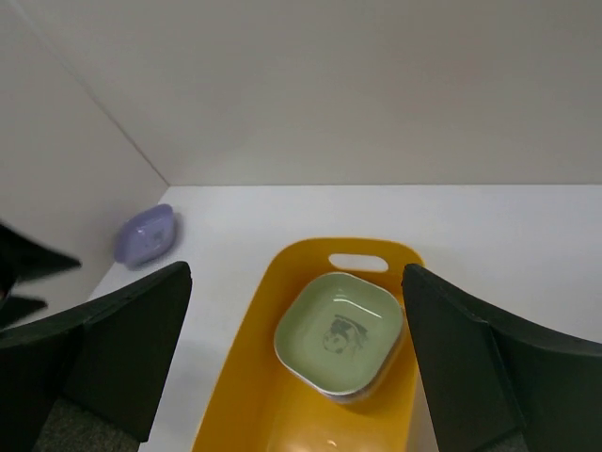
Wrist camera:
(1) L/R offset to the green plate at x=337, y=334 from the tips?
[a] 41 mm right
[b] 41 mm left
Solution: a
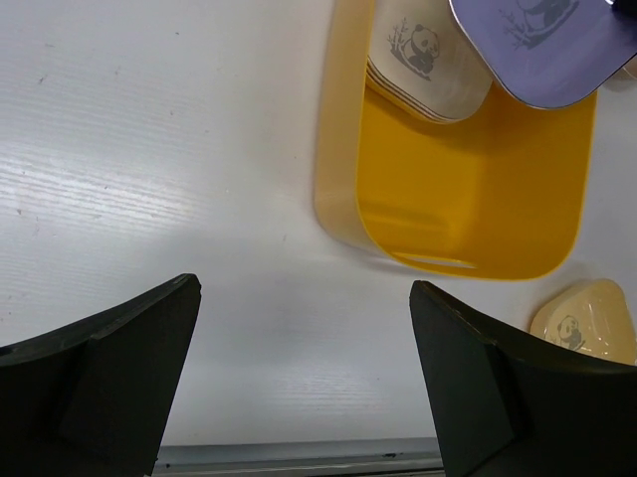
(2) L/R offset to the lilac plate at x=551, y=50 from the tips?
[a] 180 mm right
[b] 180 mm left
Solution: a
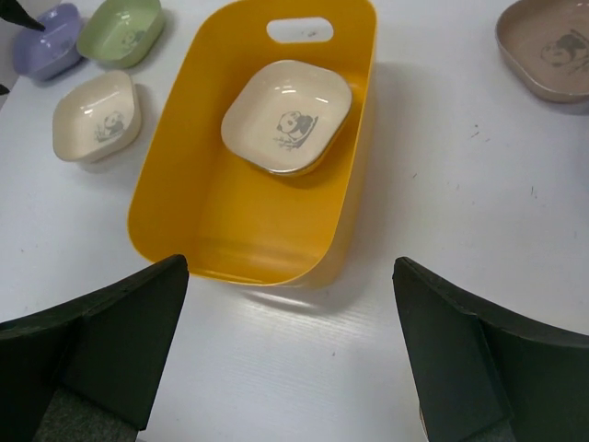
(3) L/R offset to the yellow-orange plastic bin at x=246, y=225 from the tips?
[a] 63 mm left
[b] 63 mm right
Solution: a
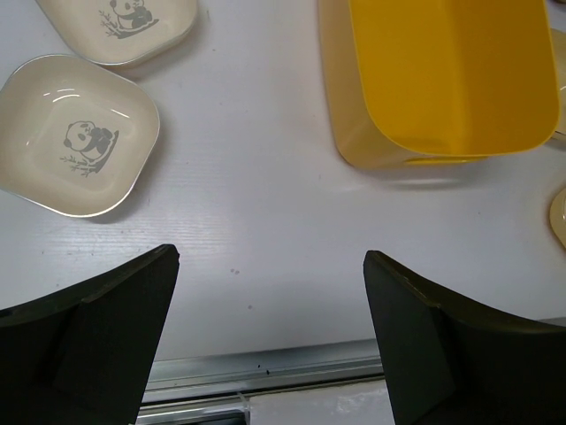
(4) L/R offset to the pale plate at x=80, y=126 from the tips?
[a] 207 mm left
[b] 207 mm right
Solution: a
